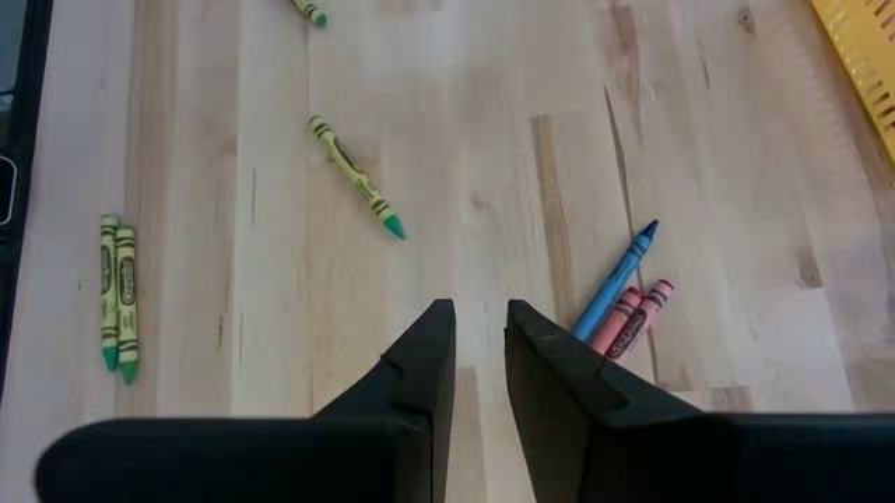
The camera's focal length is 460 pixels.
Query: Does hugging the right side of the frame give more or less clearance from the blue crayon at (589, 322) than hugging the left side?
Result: Less
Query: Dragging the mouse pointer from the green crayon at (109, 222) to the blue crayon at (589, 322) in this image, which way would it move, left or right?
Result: Right
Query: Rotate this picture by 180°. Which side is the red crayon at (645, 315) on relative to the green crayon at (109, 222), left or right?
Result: Left
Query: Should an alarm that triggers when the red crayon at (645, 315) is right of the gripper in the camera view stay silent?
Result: No
